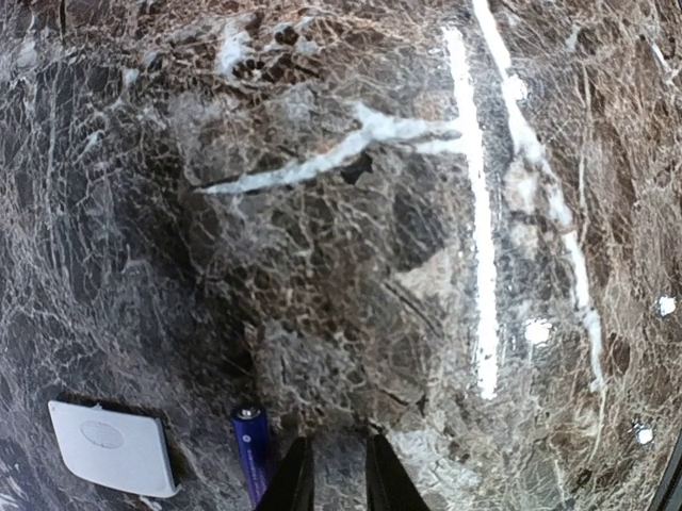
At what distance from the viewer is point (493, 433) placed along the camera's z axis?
9.9cm

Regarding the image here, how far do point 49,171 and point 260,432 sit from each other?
0.10m

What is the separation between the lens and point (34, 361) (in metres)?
0.10

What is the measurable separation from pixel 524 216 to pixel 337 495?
104mm

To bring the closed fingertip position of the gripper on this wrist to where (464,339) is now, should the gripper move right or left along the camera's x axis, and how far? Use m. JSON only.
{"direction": "right", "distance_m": 0.034}

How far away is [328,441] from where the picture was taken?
0.329 ft

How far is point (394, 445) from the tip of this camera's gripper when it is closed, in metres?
0.02

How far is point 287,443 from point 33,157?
0.400 ft

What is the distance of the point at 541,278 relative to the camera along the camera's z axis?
0.299ft

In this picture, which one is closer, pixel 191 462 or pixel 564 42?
pixel 564 42

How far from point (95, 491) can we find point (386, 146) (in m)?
0.17

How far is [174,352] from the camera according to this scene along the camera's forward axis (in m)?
0.10

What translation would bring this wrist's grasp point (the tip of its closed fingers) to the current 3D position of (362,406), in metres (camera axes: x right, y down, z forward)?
(0.006, -0.012, 0.005)

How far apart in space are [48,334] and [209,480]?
7.5 centimetres

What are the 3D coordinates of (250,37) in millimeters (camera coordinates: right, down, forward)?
(-21, -57, 82)

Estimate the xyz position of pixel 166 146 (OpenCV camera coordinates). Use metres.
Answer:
(-0.044, -0.029, 0.087)

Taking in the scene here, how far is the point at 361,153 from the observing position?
87 mm

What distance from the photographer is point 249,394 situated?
0.10 meters

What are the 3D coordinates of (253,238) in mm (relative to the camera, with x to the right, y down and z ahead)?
(-20, -5, 91)

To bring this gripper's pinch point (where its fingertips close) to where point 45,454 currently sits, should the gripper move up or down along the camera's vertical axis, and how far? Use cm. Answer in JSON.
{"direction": "down", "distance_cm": 3.0}

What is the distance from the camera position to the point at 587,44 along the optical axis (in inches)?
3.12

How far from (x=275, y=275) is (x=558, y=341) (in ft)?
0.28

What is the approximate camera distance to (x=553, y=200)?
0.287ft

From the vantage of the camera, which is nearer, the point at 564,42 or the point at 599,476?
the point at 564,42
